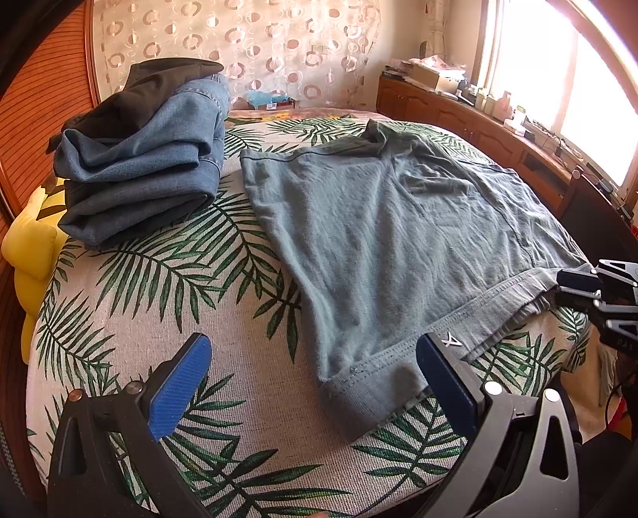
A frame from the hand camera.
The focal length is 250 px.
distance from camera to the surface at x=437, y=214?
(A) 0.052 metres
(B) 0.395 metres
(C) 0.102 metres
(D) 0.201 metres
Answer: D
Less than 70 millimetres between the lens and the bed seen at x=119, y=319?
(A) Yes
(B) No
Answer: B
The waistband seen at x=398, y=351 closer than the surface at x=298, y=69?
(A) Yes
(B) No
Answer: A
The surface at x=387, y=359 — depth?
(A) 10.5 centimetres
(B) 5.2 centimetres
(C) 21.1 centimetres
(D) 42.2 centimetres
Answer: A
